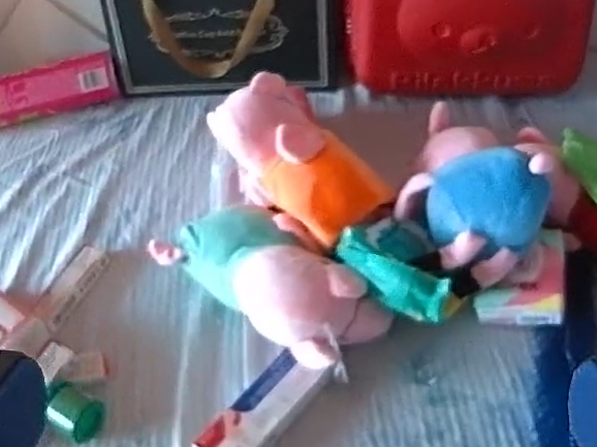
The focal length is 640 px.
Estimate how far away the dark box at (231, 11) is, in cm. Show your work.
True span ~ 28.3 cm
Opposite edges: (105, 16), (339, 8)
Span in the image = sqrt((339 - 105)**2 + (16 - 8)**2) = 234 px
Depth = focal length * true span / span in the image = 640 * 28.3 / 234 = 77.4 cm
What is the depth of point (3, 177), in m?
0.708
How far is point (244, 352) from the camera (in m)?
0.525
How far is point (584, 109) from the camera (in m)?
0.767
